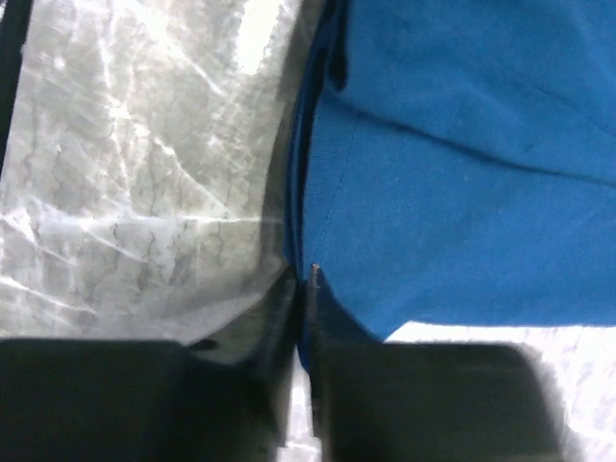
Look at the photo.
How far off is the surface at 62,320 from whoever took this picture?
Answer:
12.2 cm
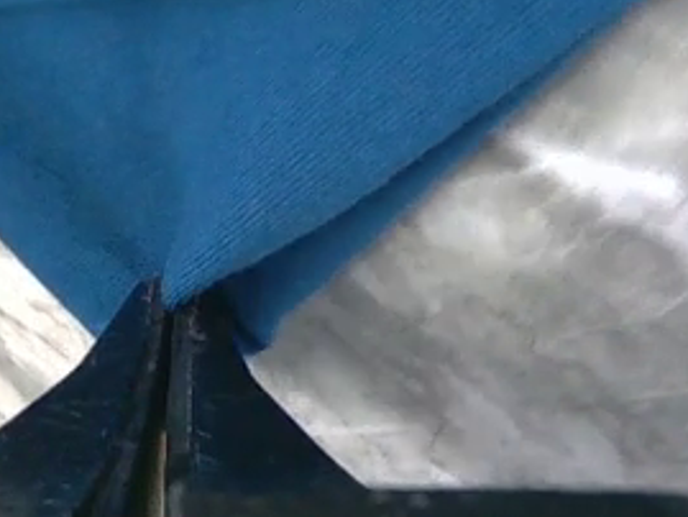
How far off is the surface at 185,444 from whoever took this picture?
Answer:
8.8 cm
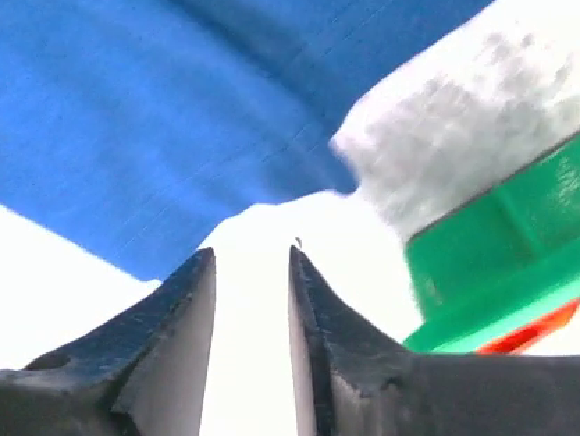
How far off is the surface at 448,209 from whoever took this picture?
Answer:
22.7 cm
